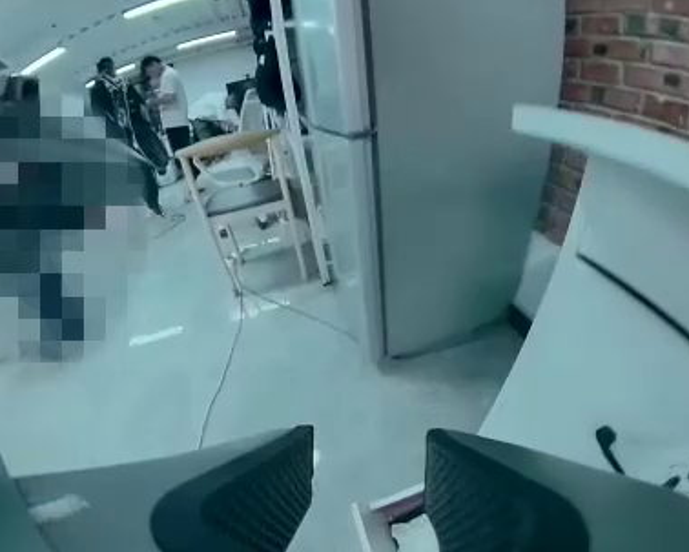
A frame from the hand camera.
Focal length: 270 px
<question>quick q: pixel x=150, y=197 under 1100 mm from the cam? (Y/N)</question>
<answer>N.</answer>
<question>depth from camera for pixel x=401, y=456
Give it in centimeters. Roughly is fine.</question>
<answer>Around 60 cm.</answer>
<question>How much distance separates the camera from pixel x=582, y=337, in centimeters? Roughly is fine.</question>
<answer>Around 15 cm.</answer>
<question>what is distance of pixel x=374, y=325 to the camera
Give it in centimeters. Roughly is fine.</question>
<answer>Around 72 cm.</answer>
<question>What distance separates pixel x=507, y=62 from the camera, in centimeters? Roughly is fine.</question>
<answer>Around 44 cm.</answer>
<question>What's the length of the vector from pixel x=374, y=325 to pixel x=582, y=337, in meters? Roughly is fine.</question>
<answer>Around 0.58 m.</answer>
